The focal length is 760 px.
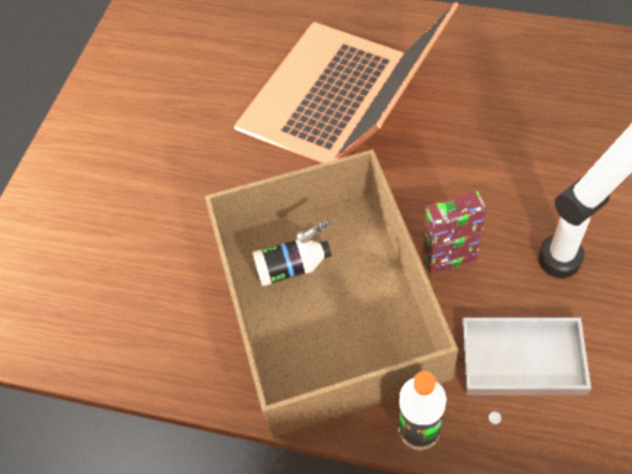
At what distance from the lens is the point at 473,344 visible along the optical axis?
1.25 m

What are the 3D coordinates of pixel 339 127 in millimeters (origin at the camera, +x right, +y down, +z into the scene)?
(46, -215, 1502)

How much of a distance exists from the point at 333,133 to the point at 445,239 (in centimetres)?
37.4

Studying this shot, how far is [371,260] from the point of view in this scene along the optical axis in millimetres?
1348

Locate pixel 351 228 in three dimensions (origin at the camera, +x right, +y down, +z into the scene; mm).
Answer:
(64, -16, 1387)

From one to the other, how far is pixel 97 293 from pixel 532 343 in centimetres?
75.4

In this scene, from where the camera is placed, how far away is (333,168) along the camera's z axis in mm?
1332

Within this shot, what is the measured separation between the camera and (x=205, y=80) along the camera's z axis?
161.4 cm

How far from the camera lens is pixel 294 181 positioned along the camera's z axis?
133.1cm

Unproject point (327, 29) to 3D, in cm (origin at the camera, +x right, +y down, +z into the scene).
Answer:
(2.6, -44.4, 164.9)

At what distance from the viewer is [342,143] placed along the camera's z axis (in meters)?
1.48

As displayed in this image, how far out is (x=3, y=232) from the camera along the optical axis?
4.757ft

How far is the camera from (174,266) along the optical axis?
1.38 m

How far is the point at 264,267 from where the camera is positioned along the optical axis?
4.243 feet

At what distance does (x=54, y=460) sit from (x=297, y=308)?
3.688ft
